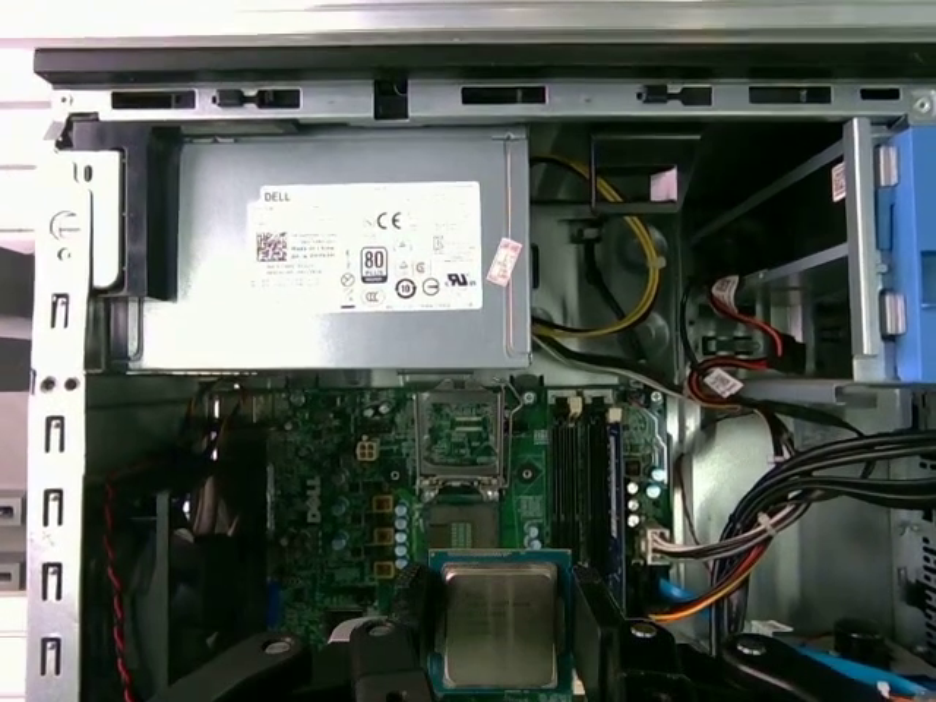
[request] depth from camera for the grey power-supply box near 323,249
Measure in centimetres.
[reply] Approximately 19.1 centimetres
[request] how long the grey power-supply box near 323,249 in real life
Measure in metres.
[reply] Approximately 0.116 metres
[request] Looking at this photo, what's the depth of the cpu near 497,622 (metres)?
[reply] Approximately 0.146 metres
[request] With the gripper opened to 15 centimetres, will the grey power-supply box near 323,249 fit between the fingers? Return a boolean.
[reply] True
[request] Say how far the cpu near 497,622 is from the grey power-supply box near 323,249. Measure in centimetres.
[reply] Approximately 12.5 centimetres
